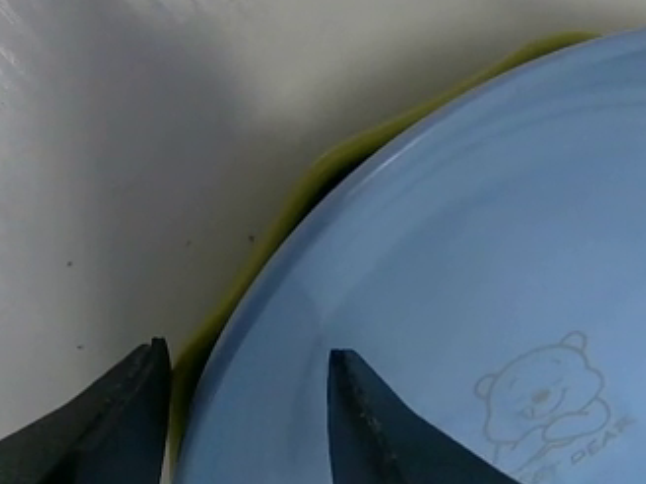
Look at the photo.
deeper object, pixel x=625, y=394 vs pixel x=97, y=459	pixel x=625, y=394
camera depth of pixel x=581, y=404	19.9 cm
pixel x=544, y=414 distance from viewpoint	19.6 cm
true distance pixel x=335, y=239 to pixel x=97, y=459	6.8 cm
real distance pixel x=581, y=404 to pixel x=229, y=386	9.7 cm
